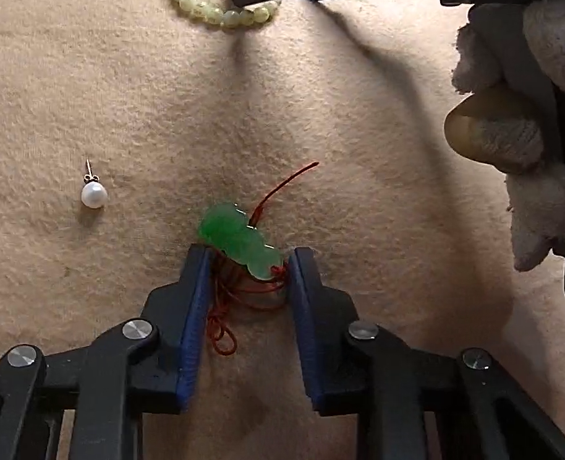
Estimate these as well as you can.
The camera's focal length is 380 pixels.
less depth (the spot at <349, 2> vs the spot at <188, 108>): the spot at <188, 108>
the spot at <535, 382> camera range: 146 millimetres
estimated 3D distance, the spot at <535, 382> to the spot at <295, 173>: 155 millimetres
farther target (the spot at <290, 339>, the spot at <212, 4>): the spot at <212, 4>
